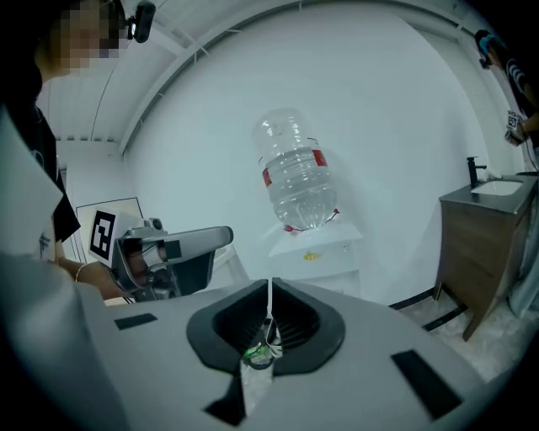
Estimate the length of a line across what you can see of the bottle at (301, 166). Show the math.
Physical size ~ 22.0 cm
Edge pixels: (263, 179), (324, 159)
Apparent size = sqrt((324 - 263)**2 + (179 - 159)**2) = 64 px
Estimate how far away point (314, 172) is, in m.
0.387
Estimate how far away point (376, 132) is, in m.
0.473
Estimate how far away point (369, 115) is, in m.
0.464
